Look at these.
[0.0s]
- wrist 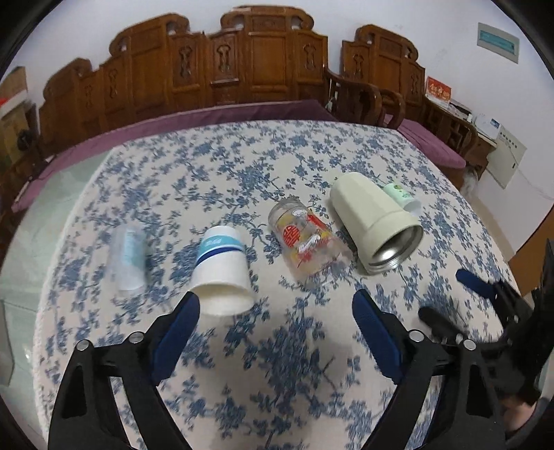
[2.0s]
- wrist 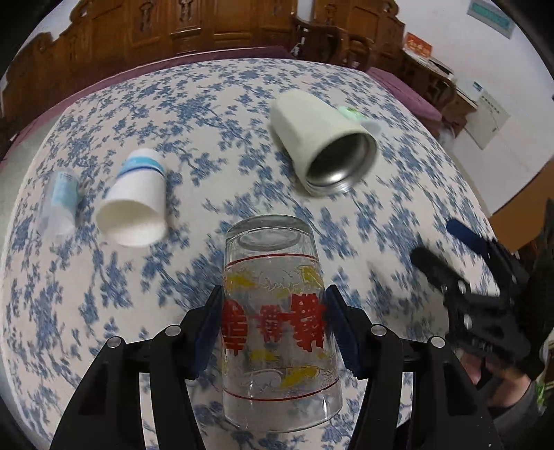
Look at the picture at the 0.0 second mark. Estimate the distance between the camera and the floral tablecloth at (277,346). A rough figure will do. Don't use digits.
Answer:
Two hundred four millimetres
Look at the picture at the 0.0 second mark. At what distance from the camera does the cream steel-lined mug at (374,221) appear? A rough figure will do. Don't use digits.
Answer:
Two hundred twenty-four millimetres
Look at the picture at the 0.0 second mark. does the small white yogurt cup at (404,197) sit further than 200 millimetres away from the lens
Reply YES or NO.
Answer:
YES
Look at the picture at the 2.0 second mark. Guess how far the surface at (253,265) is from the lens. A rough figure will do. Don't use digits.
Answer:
One hundred two millimetres
